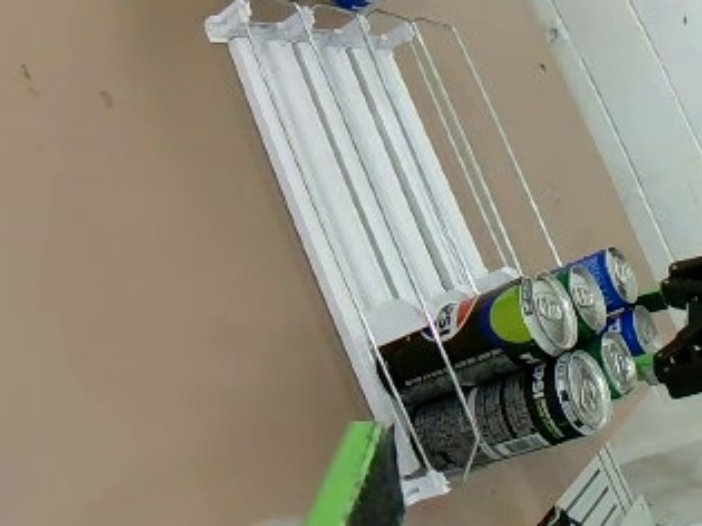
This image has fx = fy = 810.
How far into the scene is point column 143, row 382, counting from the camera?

Roughly 438 mm

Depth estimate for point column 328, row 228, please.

Roughly 596 mm

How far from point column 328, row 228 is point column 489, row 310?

Roughly 147 mm

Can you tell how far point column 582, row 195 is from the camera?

Roughly 1006 mm

